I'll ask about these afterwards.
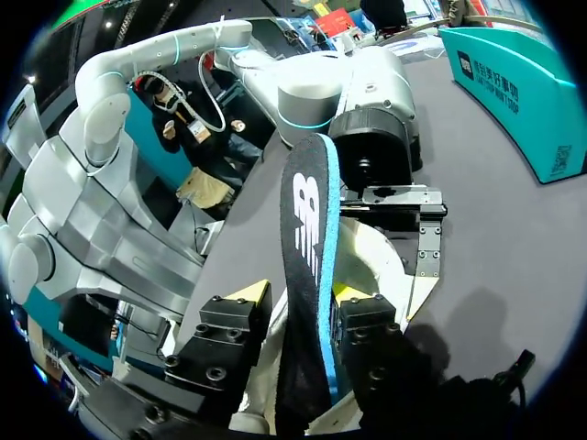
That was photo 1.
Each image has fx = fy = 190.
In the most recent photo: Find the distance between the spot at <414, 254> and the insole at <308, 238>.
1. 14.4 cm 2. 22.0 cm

1

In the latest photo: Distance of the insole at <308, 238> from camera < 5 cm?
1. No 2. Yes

1

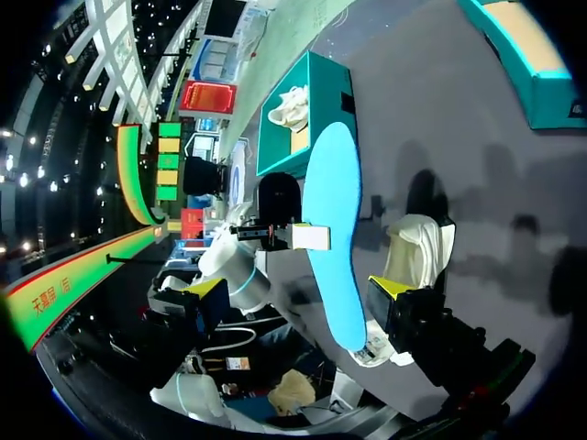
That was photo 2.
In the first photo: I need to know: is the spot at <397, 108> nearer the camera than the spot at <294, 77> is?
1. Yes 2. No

1

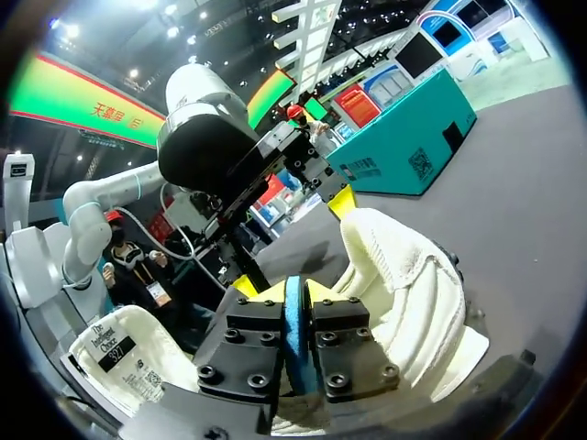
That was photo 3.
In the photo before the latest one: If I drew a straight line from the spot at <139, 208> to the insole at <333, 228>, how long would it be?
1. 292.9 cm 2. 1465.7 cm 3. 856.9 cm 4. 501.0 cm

3

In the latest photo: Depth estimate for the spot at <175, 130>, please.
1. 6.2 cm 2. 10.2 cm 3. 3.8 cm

2

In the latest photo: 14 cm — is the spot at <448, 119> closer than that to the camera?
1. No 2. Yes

1

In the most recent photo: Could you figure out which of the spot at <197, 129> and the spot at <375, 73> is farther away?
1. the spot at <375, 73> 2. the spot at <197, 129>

1

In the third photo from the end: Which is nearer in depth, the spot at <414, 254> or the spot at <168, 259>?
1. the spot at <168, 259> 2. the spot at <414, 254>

2

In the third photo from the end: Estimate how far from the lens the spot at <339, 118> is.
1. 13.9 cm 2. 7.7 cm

1

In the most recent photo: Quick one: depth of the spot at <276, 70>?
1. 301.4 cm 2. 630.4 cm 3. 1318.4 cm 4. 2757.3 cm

2

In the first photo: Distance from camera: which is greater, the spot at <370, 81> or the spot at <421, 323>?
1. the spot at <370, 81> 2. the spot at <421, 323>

1

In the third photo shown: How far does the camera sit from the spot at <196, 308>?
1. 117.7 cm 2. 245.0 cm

1

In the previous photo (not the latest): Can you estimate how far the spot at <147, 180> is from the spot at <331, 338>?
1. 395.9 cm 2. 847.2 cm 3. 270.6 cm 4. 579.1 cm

2

